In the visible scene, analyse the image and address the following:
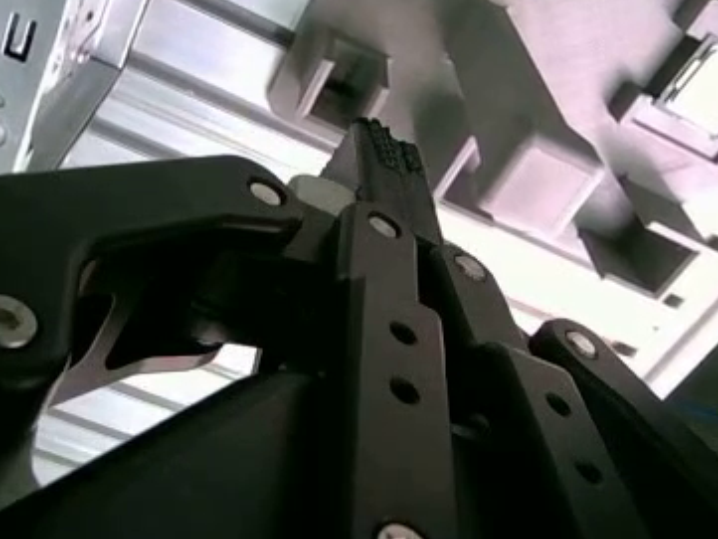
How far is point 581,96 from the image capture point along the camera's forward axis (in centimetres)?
36.1

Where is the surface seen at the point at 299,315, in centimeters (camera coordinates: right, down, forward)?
(-0.9, 0.6, 11.3)

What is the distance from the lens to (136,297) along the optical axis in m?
0.105

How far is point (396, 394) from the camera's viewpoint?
0.089m

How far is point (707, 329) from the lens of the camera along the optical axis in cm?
45.1

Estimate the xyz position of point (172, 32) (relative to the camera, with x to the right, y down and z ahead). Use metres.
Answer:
(-0.084, -0.107, 0.345)

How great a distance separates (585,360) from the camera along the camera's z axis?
0.396ft

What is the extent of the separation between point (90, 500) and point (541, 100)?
210 mm

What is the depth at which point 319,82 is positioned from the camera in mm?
315

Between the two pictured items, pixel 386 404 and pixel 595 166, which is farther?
pixel 595 166

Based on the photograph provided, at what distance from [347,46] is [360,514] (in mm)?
292

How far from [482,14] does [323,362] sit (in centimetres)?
26.6

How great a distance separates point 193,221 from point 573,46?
0.286 meters

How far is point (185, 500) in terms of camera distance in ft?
0.227

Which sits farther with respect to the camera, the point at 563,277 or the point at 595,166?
the point at 563,277

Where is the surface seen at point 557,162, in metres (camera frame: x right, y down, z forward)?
(0.056, -0.030, 0.222)

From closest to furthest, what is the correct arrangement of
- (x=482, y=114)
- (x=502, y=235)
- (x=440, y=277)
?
(x=440, y=277) → (x=482, y=114) → (x=502, y=235)

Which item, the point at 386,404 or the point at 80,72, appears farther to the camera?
the point at 80,72

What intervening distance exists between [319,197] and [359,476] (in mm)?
74

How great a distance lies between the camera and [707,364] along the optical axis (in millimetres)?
1587

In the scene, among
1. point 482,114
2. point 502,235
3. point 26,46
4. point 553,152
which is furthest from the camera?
point 502,235

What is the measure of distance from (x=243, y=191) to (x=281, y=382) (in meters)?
0.035

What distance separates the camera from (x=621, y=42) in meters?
0.346
